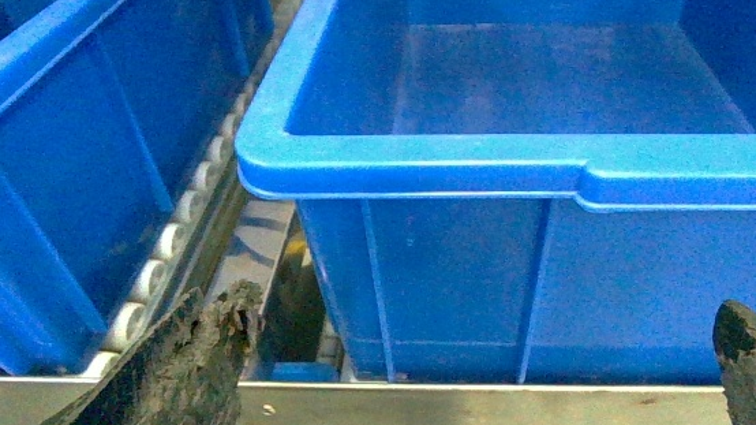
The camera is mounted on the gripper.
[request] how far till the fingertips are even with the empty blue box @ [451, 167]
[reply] 7.6 cm
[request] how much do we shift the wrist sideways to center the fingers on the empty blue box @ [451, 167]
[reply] left by 0.4 cm
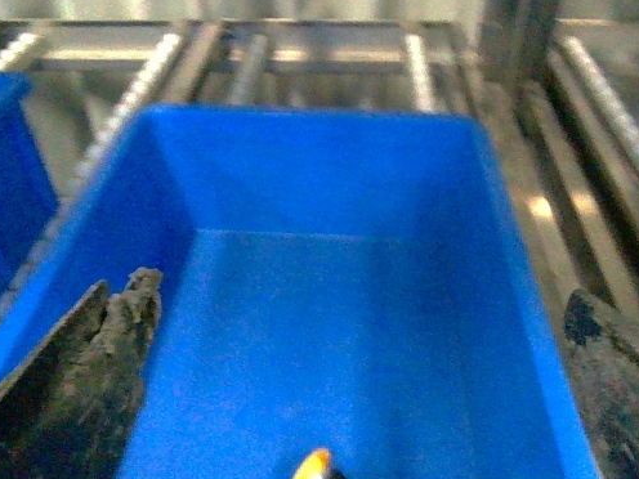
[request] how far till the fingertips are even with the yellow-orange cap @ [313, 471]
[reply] 14.7 cm
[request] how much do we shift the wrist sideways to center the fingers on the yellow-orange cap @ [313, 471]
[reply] left by 1.1 cm
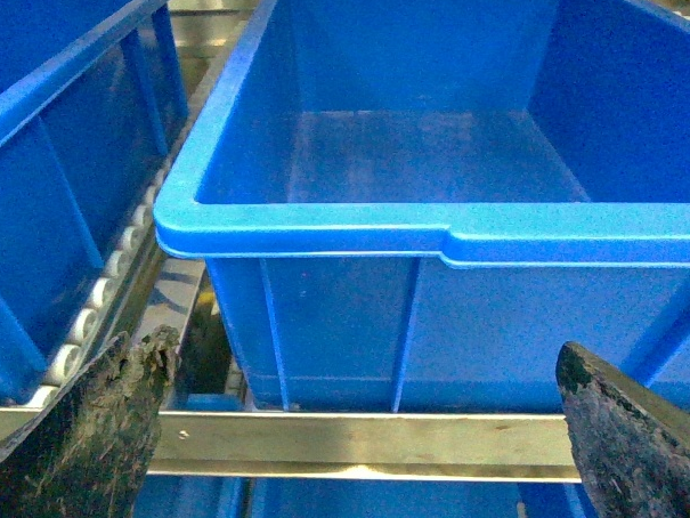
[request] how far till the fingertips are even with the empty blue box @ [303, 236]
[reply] 7.4 cm
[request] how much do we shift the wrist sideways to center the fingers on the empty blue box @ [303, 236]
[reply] left by 1.6 cm
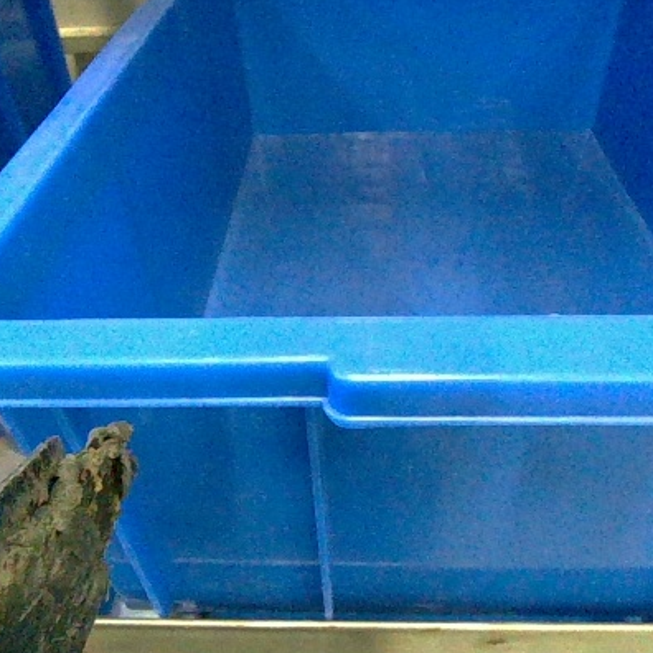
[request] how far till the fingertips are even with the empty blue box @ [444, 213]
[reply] 40.9 cm
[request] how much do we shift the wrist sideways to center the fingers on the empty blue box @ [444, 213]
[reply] right by 6.8 cm
